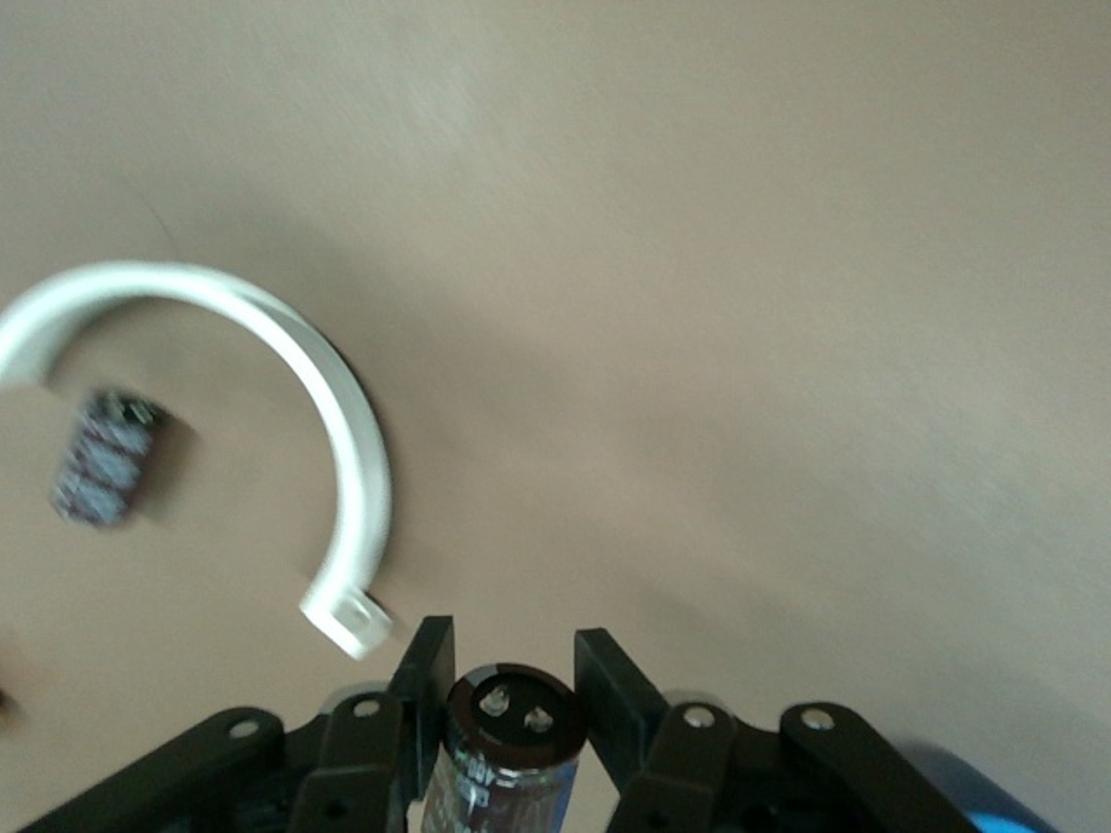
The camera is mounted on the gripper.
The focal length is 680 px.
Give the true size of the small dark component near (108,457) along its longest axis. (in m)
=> Approximately 0.052 metres
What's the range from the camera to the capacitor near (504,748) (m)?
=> Approximately 0.123 metres
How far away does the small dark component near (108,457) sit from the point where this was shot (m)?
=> Approximately 0.251 metres
